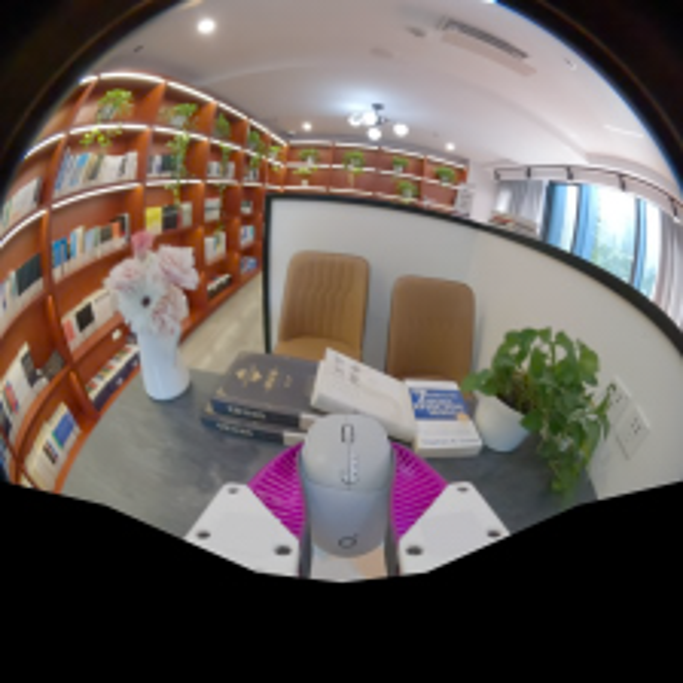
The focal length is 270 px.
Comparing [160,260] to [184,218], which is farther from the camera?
[184,218]

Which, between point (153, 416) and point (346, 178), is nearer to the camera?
point (153, 416)

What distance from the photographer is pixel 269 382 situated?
0.513 meters

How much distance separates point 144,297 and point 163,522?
39.1 centimetres

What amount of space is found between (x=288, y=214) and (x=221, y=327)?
5.250ft

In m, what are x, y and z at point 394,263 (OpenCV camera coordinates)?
(0.279, -0.409, 1.362)

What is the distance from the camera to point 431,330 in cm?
107.8

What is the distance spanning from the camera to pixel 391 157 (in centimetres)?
363.1

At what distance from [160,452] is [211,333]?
85.32 inches

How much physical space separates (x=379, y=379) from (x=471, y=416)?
0.228 meters

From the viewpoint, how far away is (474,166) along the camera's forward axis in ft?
11.081

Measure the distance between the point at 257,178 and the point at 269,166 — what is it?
1.444 feet

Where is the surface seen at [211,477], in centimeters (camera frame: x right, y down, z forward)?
(-22.4, 23.4, 37.3)

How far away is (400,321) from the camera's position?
105.3 centimetres

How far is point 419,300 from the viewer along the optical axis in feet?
3.430

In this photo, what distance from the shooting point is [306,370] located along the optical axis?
1.841 feet

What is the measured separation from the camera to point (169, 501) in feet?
1.001

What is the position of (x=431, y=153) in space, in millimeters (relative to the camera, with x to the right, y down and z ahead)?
(1486, -3113, 3446)

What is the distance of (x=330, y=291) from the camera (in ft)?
4.267

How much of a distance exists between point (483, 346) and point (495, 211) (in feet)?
2.187

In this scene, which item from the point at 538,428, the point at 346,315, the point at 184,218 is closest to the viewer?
the point at 538,428

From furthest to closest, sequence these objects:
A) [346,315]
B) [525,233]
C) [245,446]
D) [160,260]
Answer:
1. [346,315]
2. [525,233]
3. [245,446]
4. [160,260]

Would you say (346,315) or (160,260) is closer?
(160,260)
